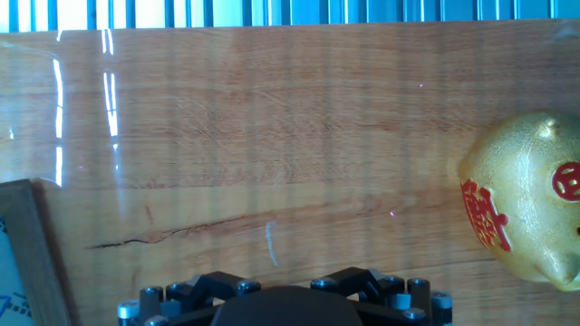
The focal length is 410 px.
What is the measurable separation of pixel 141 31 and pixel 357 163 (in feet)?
0.860

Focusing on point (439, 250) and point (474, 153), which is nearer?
point (474, 153)

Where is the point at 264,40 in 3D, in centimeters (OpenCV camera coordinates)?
(-3.0, -12.4, 42.7)

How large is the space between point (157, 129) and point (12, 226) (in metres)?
0.162

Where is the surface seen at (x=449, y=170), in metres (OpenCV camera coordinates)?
(0.165, 0.012, 0.432)

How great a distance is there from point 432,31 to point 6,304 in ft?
1.611

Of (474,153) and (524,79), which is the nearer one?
(474,153)

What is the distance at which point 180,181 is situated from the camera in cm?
42.5

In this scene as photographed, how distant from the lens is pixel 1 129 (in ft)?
1.379

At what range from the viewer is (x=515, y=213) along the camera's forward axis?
331 mm

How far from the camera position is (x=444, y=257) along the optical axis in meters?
0.431

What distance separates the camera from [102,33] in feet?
1.389

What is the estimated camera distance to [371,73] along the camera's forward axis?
0.430 metres

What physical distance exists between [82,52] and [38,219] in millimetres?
175

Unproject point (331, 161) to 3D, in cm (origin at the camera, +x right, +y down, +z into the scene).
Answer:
(4.1, 0.2, 42.9)

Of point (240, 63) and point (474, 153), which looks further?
point (240, 63)

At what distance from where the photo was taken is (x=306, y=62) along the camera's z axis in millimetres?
428

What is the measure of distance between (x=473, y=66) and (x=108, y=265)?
1.419 feet

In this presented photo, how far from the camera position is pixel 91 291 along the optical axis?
42.3 centimetres

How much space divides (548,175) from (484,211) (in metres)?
0.059

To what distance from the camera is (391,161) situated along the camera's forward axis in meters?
0.430
